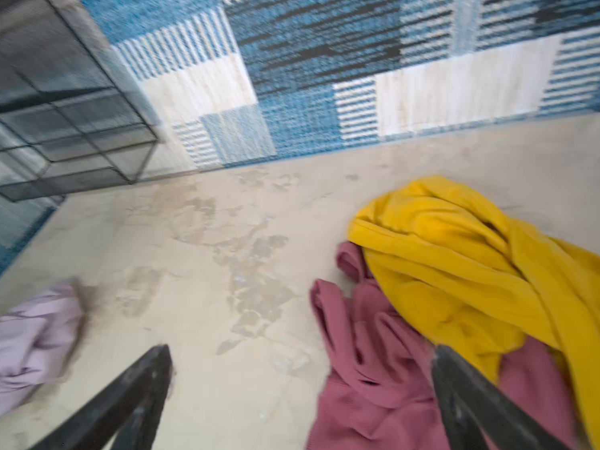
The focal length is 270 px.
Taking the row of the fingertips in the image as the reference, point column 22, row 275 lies above it.
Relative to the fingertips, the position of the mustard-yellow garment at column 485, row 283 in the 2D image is higher.
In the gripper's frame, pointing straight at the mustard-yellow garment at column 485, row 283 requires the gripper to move down.
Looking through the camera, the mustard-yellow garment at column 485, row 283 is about 8.4 inches away.
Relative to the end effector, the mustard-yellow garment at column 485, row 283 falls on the right.
